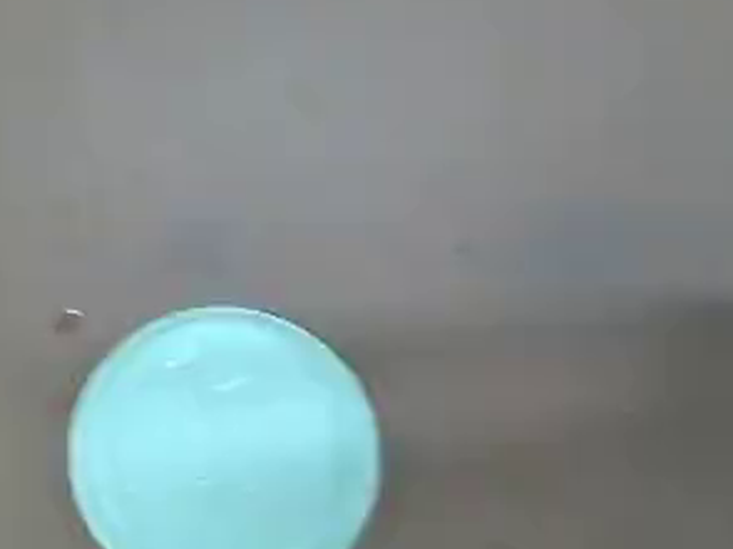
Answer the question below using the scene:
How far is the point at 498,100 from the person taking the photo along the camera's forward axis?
1.889 feet

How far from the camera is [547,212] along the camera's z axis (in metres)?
0.58

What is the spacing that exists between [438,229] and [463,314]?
0.172ft

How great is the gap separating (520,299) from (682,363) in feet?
0.35

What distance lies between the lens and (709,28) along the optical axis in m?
0.58

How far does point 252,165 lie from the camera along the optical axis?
0.57 meters

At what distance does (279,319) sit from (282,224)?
57mm

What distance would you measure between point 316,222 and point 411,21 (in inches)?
4.98

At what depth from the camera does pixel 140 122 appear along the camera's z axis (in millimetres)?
565

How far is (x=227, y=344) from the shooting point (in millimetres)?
570

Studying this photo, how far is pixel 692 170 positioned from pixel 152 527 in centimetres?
38.7

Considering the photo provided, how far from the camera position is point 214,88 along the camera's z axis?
566mm

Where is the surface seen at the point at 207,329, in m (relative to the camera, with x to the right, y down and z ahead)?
(-0.095, 0.033, 0.566)

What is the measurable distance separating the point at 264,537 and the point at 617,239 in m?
0.28

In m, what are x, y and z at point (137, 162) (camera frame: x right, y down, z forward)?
(-0.135, -0.065, 0.566)

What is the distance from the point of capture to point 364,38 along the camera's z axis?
569 millimetres

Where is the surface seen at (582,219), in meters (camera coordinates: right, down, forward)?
(0.126, -0.031, 0.582)

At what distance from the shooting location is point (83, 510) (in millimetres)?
557
